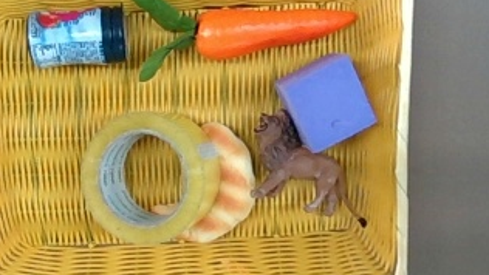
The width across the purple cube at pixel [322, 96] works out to 0.061 m.
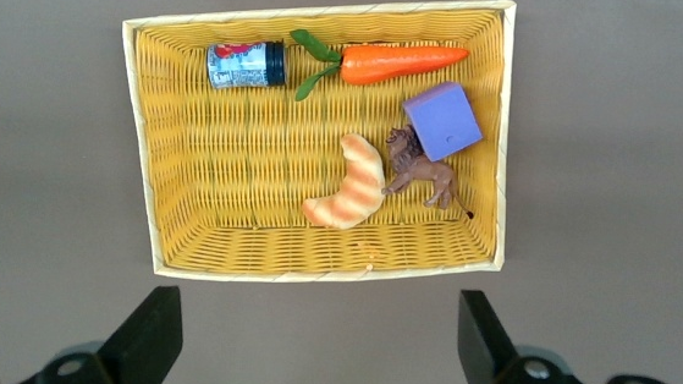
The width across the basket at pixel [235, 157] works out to 0.383 m.
